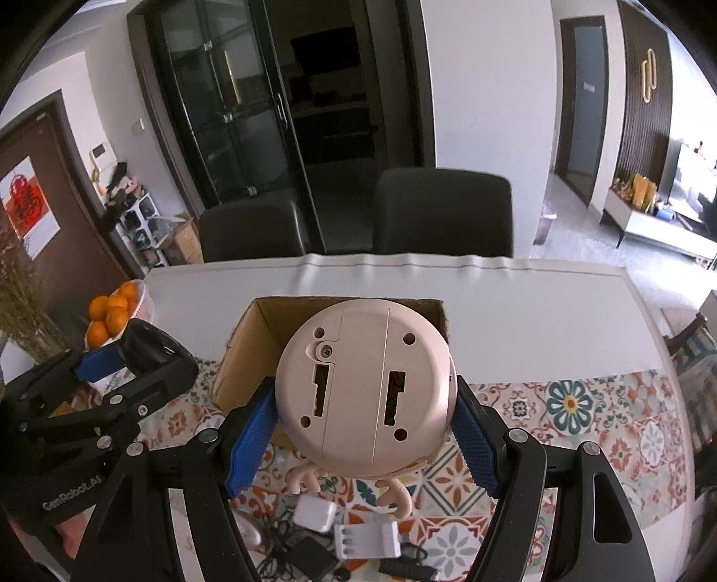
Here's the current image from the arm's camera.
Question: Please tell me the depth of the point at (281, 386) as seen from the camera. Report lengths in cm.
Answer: Roughly 9.7 cm

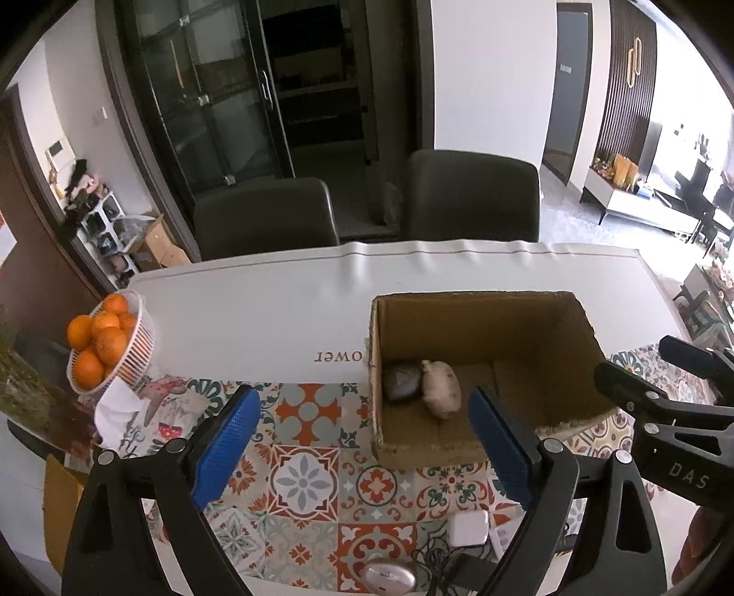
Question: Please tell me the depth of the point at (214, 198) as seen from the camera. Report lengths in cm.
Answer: Roughly 57.9 cm

